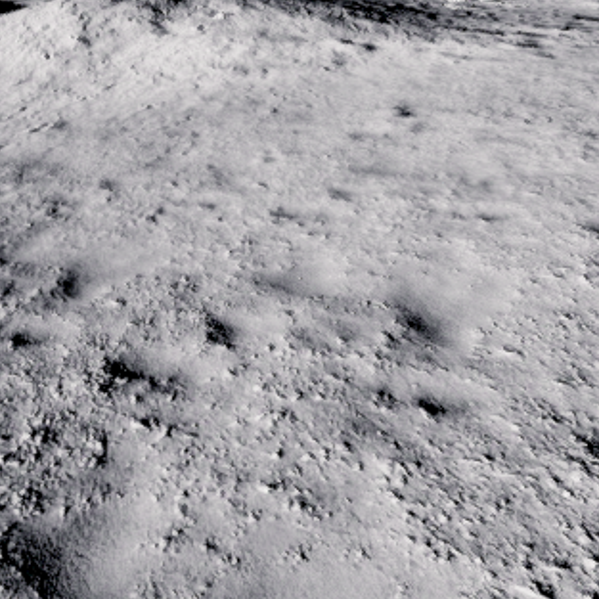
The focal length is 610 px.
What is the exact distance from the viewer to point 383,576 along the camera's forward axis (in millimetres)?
3355

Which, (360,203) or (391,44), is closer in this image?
(360,203)

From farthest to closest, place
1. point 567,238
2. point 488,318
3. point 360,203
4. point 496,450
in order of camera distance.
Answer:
point 360,203
point 567,238
point 488,318
point 496,450

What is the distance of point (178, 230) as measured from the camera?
8.80 metres

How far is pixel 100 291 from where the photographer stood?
7119 millimetres

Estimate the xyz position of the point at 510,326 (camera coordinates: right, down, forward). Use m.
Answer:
(1.99, 0.30, 5.87)

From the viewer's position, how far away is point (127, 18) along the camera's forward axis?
25715mm

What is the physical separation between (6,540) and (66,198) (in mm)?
7705

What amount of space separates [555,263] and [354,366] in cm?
297

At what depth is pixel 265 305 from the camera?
6.59 meters

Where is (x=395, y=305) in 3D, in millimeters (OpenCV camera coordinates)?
(982, 108, 6415)

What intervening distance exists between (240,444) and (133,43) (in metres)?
22.1

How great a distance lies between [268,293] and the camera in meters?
6.84

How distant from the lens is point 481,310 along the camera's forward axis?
20.2 ft

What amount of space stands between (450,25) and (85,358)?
72.3 ft

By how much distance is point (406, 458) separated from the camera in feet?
14.1

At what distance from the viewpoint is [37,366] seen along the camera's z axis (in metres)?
5.70

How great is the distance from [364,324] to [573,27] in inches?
784

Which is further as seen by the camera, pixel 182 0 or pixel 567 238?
pixel 182 0

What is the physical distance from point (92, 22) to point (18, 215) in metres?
17.8

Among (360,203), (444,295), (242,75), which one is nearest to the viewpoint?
(444,295)

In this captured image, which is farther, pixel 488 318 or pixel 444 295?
pixel 444 295

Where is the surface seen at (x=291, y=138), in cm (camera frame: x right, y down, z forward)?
(-16, -301, 1273)
